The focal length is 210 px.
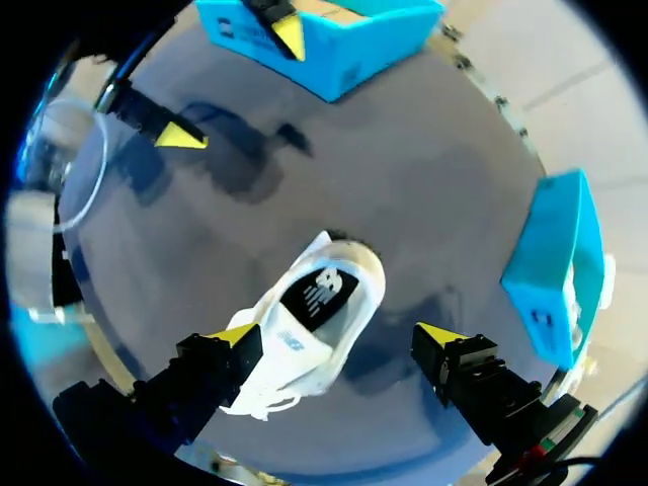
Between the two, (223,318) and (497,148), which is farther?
(497,148)

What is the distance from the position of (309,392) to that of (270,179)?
0.248m

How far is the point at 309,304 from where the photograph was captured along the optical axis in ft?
0.741

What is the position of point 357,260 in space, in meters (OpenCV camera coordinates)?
(0.014, 0.009, 0.159)

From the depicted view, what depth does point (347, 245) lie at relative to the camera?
177 mm

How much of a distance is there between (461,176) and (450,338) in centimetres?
30.2

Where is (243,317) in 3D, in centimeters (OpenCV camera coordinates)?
(-11.6, 8.4, 23.3)

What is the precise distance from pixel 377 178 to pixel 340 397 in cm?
32.6

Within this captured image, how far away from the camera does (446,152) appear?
0.287m

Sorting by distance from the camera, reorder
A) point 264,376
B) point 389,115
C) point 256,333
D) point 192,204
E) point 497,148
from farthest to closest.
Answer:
point 497,148
point 389,115
point 192,204
point 264,376
point 256,333

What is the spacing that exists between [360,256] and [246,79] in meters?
0.349

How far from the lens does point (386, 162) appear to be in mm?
276

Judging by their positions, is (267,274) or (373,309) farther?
(267,274)

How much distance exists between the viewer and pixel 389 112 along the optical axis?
27.6cm

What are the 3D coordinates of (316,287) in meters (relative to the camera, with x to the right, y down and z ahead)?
(-0.024, 0.041, 0.226)

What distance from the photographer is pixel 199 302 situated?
0.811ft

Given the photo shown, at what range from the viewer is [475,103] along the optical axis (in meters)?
0.298

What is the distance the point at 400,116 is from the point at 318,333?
0.327 m

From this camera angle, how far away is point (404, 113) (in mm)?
279

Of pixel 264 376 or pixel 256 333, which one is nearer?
pixel 256 333

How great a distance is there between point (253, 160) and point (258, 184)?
0.037 meters

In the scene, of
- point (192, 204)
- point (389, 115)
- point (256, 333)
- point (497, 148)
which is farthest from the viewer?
point (497, 148)

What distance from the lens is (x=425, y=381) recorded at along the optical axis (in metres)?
0.287
